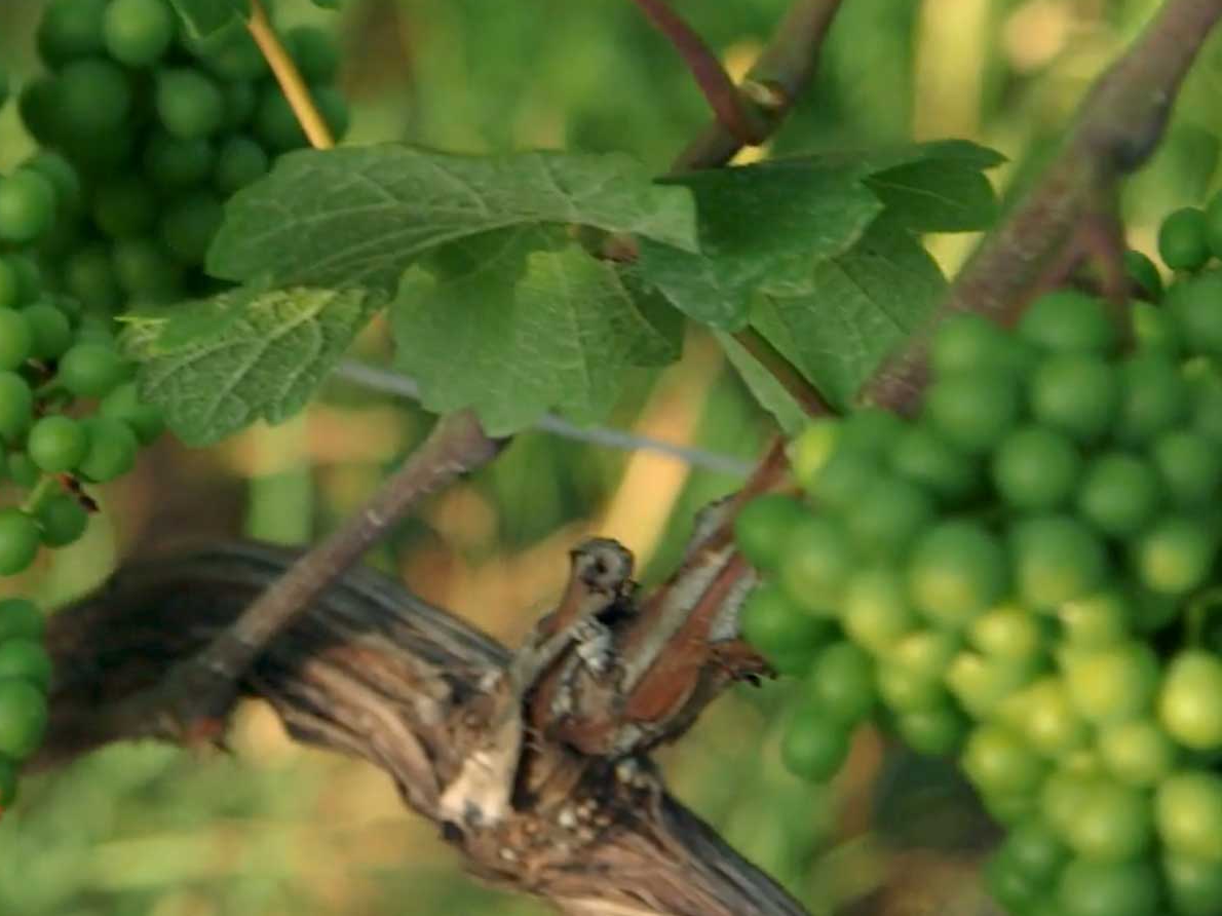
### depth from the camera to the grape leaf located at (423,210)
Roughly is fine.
0.57 meters.

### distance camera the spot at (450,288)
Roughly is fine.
0.60 meters.

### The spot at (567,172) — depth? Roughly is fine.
0.55 meters.

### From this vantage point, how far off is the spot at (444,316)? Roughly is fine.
0.59 meters.

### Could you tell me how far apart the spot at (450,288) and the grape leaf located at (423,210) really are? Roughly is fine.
0.03 meters.

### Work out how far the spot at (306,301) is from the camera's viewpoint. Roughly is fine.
0.60 meters.

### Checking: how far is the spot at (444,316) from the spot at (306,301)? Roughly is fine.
0.02 meters.

